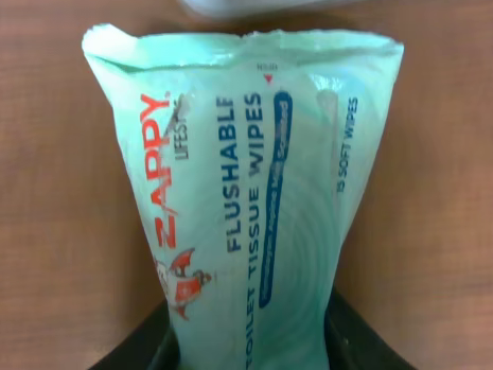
What do the fingertips have to move, sideways, up/down and forward/back, to reach the soft flushable wipes pack?
(A) 0.2 centimeters right, then 5.0 centimeters down, then 1.0 centimeters forward
(B) 0.2 centimeters right, then 5.0 centimeters up, then 1.0 centimeters forward
=> (B) 0.2 centimeters right, then 5.0 centimeters up, then 1.0 centimeters forward
